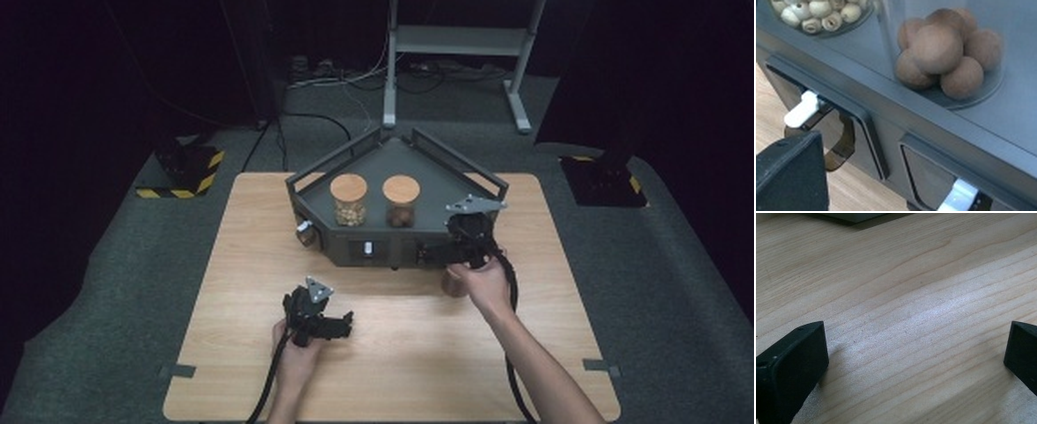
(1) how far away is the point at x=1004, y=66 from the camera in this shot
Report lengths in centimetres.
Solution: 17.5
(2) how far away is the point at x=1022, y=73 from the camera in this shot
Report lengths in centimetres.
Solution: 18.1
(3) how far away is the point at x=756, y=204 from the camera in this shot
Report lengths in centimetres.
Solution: 6.8
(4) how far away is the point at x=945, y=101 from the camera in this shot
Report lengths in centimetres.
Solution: 17.2
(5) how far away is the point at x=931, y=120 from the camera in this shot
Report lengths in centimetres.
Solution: 14.8
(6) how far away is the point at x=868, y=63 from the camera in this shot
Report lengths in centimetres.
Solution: 20.2
